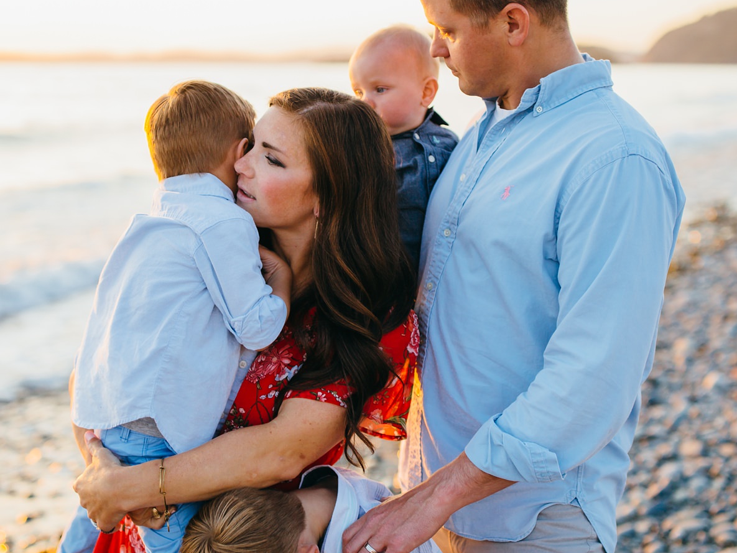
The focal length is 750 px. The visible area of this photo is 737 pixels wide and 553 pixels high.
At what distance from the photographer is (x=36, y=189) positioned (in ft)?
48.7

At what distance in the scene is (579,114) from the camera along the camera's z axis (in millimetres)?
1879

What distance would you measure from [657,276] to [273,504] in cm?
104

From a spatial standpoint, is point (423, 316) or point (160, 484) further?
point (423, 316)

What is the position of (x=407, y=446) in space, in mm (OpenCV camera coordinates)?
(126, 555, 2462)

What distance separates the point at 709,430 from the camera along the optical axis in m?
5.04

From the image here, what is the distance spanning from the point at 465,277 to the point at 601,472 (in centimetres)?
61

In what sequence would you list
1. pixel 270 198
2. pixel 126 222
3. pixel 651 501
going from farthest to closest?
pixel 126 222 → pixel 651 501 → pixel 270 198

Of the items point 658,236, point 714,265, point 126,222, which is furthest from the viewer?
point 126,222

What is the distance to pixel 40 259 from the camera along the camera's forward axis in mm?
9609

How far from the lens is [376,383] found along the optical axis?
195cm

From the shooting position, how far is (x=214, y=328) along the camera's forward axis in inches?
76.1

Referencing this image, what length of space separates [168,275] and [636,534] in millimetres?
3178

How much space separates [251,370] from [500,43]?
42.8 inches

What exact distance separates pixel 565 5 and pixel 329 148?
28.9 inches

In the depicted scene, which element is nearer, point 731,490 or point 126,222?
point 731,490

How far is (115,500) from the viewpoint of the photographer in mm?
1849

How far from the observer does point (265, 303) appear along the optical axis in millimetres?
1898

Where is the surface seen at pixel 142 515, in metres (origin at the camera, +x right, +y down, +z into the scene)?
(-0.57, 0.60, 1.89)

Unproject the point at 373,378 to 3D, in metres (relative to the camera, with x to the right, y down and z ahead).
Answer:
(0.01, 0.26, 1.94)

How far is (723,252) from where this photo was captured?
9584 mm

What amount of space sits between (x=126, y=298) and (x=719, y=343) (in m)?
5.91

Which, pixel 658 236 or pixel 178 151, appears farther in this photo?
pixel 178 151
